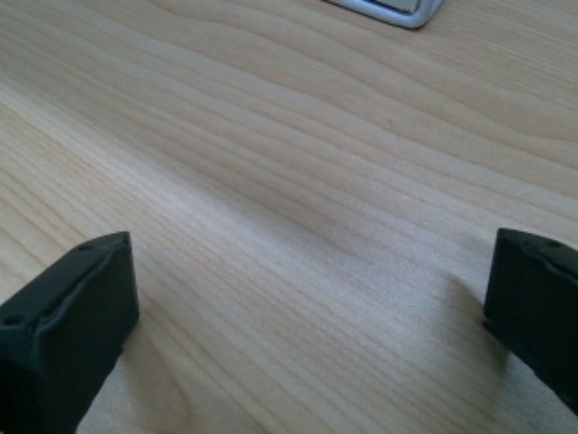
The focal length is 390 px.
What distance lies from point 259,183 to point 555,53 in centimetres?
13.5

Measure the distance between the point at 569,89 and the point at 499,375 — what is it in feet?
0.379

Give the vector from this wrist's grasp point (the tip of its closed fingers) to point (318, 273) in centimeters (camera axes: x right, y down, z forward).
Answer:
(0.4, 1.0, 0.4)

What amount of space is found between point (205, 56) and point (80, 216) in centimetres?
8.0

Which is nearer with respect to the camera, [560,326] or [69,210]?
[560,326]

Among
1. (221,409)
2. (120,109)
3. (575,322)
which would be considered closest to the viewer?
(575,322)

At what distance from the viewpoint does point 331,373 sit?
0.338 feet

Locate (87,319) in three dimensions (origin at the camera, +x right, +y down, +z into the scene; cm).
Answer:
(-3.5, 1.8, 6.6)

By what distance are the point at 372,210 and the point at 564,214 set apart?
2.38 inches

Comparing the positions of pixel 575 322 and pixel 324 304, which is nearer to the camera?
pixel 575 322

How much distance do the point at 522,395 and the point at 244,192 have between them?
0.094 metres

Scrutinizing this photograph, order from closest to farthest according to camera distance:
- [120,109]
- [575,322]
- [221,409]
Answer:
[575,322] → [221,409] → [120,109]

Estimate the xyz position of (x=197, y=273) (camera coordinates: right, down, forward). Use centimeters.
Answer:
(-2.7, 1.7, 11.5)

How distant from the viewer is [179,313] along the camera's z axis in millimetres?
110

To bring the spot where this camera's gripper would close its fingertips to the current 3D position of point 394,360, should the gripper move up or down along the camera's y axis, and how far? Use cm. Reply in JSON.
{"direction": "down", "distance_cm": 3.2}

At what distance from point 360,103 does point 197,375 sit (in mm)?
108

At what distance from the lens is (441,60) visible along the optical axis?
160 millimetres

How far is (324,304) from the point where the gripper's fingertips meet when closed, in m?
0.019

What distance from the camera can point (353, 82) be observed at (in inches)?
6.03

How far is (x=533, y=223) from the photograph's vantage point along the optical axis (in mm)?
125

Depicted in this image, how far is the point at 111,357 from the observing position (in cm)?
7.5

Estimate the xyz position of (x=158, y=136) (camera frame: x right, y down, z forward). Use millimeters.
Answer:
(-47, -29, 139)

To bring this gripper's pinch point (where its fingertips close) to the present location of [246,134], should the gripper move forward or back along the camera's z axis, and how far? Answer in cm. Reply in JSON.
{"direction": "forward", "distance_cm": 2.8}

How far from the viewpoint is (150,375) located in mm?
102

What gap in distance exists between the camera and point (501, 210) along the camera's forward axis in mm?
127

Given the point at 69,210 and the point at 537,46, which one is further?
the point at 537,46

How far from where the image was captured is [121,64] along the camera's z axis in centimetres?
15.5
